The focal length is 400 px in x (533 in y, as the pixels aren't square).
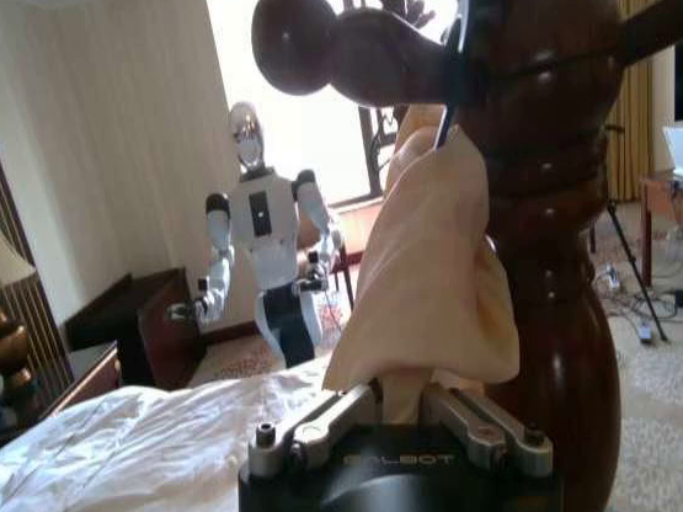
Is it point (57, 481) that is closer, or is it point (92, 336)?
point (57, 481)

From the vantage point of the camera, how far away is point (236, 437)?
139.9cm

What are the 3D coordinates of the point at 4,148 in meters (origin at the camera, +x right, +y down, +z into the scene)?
(-2.088, -0.503, 2.598)

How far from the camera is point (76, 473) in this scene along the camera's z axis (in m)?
1.392

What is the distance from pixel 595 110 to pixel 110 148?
3815 millimetres

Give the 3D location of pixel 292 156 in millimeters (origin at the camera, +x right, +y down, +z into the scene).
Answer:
(-515, -808, 4375)

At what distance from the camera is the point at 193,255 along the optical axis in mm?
3562

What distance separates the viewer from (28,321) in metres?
2.527

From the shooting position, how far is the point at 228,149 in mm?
3410

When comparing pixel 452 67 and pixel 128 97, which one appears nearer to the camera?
pixel 452 67

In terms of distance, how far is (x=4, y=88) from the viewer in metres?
2.658

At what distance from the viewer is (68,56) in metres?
3.221

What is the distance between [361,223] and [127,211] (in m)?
2.207

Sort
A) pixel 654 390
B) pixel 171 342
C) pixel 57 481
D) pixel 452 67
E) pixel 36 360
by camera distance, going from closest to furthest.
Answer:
pixel 452 67
pixel 57 481
pixel 654 390
pixel 36 360
pixel 171 342

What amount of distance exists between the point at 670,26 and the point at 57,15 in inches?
158.73

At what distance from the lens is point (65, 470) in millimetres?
1401

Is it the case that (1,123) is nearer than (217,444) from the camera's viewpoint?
No

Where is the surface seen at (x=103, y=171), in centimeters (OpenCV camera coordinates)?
(-194.8, -52.3, 340.4)

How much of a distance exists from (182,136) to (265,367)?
5.223ft

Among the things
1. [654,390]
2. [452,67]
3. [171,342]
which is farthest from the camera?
[171,342]

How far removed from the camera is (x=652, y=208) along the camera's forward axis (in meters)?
2.420

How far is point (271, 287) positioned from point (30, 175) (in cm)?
201.5

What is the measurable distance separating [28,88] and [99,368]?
1616mm
